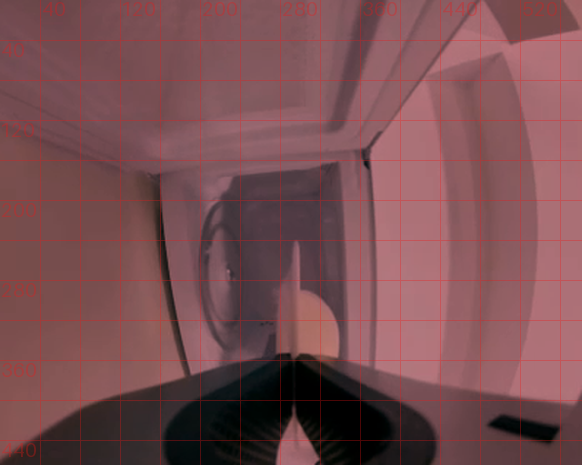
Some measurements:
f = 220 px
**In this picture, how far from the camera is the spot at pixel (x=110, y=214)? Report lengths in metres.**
Along the camera's viewing axis, the spot at pixel (x=110, y=214) is 0.183 m out.

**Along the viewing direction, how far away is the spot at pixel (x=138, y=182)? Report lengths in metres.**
The z-distance from the camera to the spot at pixel (x=138, y=182) is 0.225 m.

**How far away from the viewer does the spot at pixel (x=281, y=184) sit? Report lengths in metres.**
From where the picture was taken, the spot at pixel (x=281, y=184) is about 0.430 m away.

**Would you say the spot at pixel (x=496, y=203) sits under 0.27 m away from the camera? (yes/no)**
no

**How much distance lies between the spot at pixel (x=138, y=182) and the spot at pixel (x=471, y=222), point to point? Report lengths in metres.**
A straight line from the spot at pixel (x=138, y=182) to the spot at pixel (x=471, y=222) would be 0.720 m long.

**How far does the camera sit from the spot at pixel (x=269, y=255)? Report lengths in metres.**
The spot at pixel (x=269, y=255) lies at roughly 0.470 m from the camera.

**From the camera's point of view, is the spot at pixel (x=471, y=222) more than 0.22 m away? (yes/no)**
yes

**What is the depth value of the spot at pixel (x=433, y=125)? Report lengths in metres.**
From the viewpoint of this photo, the spot at pixel (x=433, y=125) is 0.499 m away.

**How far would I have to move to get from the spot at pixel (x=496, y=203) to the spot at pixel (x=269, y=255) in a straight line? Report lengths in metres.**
A string stretched from the spot at pixel (x=496, y=203) to the spot at pixel (x=269, y=255) would measure 0.620 m.

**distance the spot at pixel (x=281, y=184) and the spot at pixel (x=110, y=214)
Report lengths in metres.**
From the spot at pixel (x=281, y=184) to the spot at pixel (x=110, y=214) it is 0.302 m.

